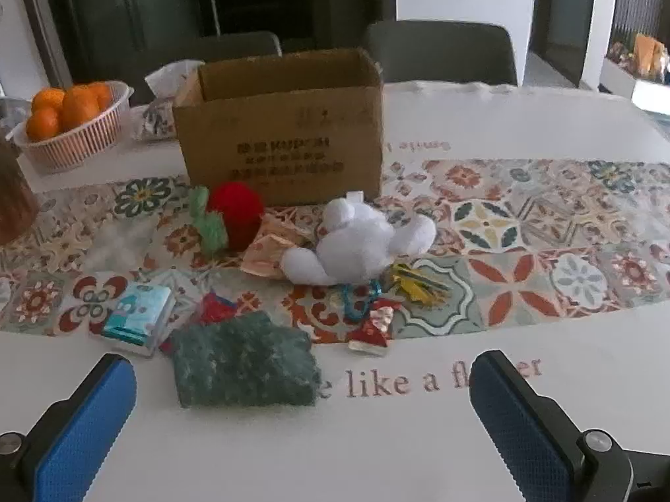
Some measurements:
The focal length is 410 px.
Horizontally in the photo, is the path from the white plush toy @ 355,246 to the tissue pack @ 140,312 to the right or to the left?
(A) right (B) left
(B) left

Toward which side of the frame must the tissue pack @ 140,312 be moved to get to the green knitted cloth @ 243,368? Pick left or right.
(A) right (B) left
(A) right

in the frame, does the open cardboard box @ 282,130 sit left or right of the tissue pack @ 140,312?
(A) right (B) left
(A) right

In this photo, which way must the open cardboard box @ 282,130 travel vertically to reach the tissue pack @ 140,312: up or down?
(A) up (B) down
(B) down

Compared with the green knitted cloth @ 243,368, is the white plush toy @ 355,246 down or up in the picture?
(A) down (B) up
(B) up

